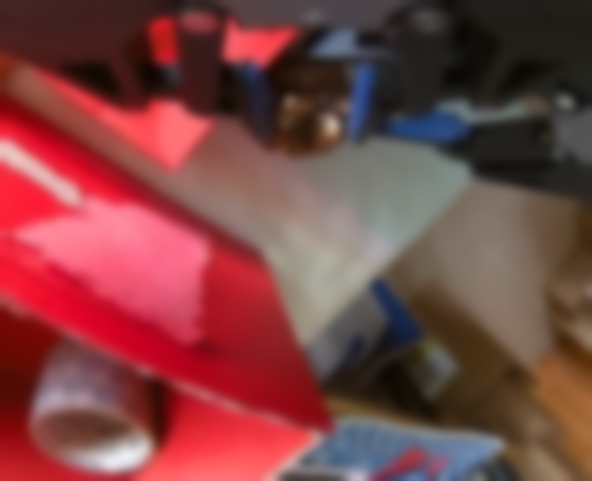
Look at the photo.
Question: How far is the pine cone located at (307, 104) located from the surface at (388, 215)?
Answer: approximately 12.4 centimetres

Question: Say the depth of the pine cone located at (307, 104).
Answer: approximately 14.8 centimetres

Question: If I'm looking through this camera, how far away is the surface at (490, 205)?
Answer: approximately 130.6 centimetres

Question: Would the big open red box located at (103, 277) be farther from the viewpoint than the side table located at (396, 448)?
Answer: no

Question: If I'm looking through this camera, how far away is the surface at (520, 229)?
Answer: approximately 143.0 centimetres

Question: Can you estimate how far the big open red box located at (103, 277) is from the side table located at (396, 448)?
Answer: approximately 47.9 centimetres

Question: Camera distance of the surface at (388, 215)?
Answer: approximately 25.2 centimetres

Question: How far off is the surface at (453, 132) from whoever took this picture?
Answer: approximately 16.8 centimetres

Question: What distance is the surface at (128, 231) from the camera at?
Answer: approximately 14.1 centimetres

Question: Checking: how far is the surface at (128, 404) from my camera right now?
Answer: approximately 20.1 centimetres

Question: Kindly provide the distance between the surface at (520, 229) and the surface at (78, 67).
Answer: approximately 167.8 centimetres

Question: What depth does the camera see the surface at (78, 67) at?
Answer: approximately 6.6 centimetres

